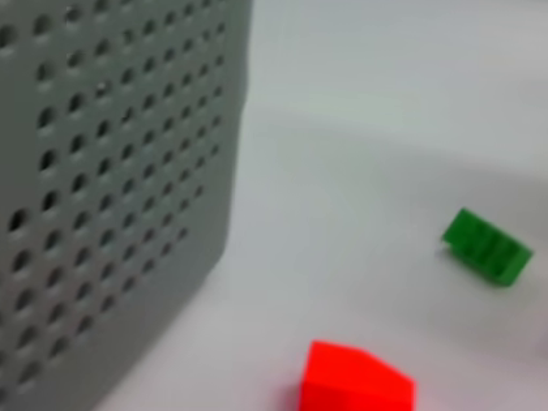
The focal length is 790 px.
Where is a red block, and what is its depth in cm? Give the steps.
Pixel: (351, 392)
Edge pixels: (302, 381), (412, 404)
Span in pixels = sqrt((412 - 302)**2 + (404 - 381)**2) = 112 px
Real span ~ 3.1 cm
Distance = focal length * real span / span in pixels = 790 * 3.1 / 112 = 21.9 cm
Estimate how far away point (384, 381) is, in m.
0.229
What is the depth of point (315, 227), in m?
0.335
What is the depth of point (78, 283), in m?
0.200
